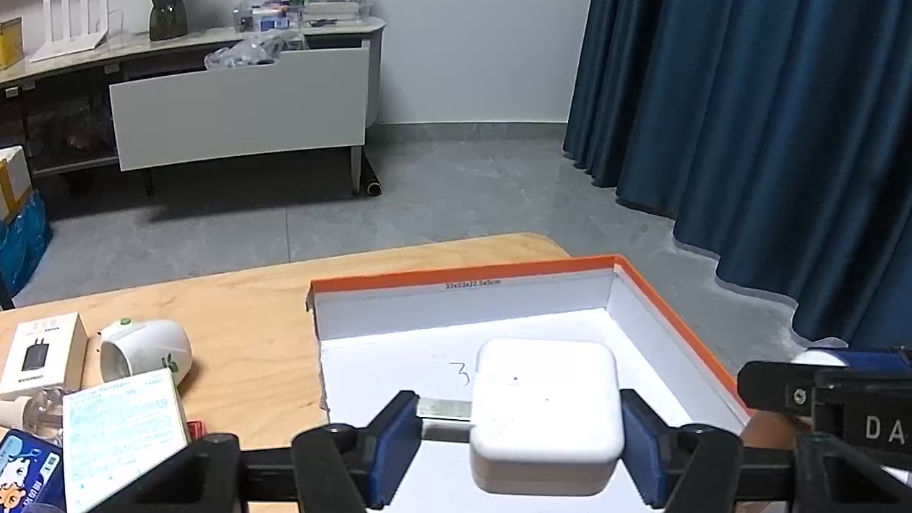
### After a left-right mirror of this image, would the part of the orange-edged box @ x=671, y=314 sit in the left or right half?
left

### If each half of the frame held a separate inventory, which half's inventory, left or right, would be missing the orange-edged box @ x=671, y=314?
left

